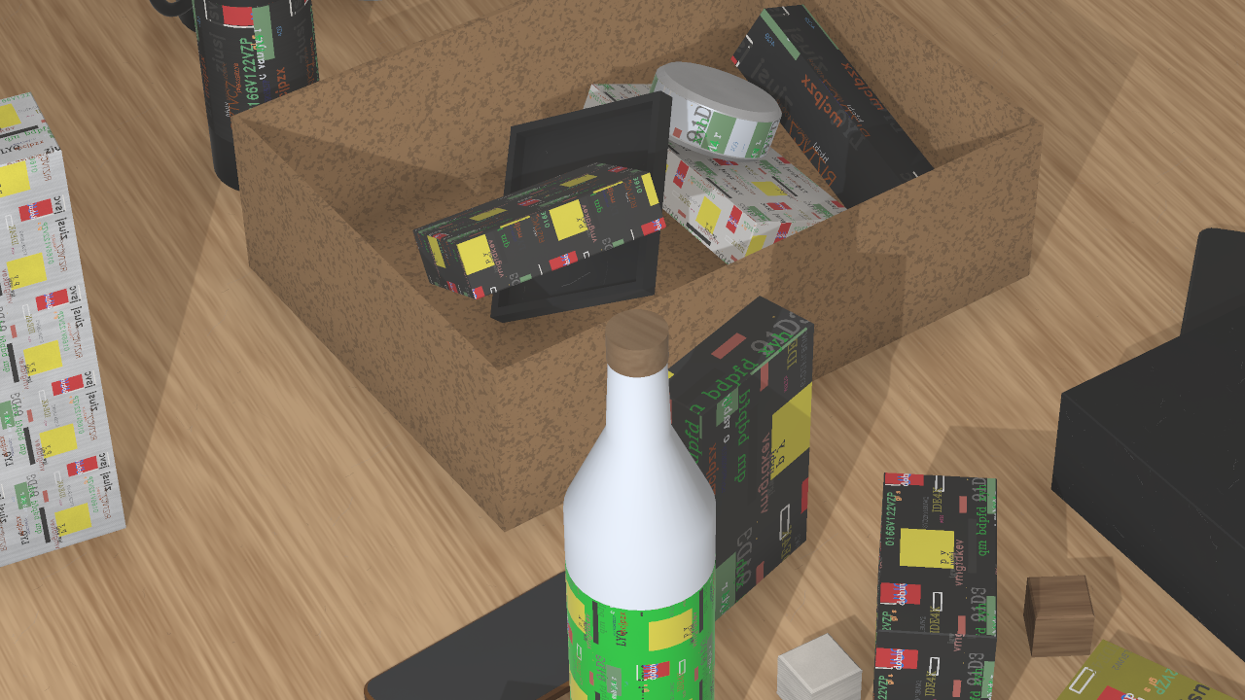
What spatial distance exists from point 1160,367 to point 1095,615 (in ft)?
0.497

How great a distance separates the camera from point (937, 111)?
6.306 ft

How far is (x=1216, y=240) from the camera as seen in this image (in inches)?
75.82

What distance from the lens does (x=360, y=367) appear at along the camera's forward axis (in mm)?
1836

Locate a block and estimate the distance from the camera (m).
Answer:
(1058, 615), 1.644 m

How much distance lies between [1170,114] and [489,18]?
0.474m

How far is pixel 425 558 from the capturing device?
1.730 meters

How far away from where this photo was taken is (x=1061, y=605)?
165.0 centimetres

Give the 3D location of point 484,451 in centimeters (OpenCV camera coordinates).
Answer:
(-7.9, 5.8, 172.2)

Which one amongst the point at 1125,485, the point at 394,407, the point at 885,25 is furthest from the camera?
the point at 885,25

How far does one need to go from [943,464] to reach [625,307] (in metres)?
0.237

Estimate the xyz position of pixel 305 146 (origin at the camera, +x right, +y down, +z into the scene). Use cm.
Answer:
(-20.0, -12.9, 189.8)

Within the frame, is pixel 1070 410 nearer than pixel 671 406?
No

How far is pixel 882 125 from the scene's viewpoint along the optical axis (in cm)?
191.6

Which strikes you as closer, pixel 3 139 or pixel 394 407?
pixel 3 139

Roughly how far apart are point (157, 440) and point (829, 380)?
0.410 metres

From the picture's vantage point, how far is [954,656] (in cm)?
158.2

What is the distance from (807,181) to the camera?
1930 millimetres
